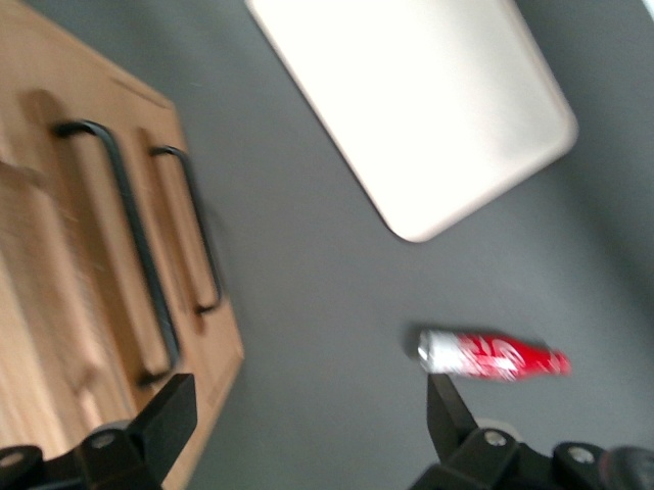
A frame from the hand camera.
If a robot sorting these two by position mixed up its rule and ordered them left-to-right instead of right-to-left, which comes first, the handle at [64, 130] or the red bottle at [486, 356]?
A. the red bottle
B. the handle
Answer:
B
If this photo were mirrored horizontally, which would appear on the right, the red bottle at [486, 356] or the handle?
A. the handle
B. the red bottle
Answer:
A
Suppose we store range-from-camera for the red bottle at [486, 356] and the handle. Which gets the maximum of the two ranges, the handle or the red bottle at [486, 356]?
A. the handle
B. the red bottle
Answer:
B
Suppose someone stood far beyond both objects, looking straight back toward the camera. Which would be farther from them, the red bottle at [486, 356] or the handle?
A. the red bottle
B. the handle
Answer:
B
